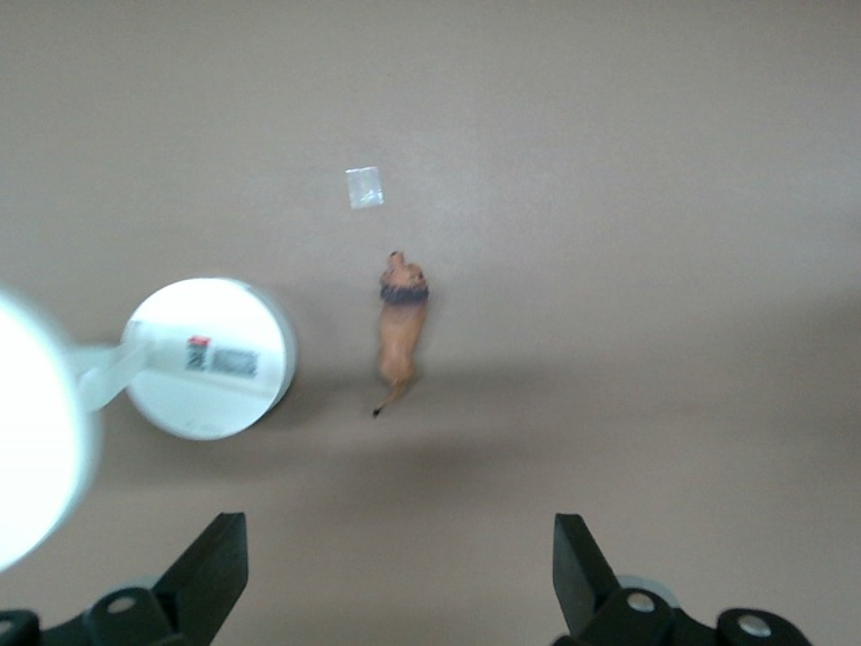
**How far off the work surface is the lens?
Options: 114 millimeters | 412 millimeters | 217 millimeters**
412 millimeters

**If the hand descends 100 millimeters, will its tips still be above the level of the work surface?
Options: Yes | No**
Yes

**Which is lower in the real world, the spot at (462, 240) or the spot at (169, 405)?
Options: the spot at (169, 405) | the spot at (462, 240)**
the spot at (462, 240)

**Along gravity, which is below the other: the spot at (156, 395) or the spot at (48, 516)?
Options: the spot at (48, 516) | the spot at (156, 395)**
the spot at (156, 395)

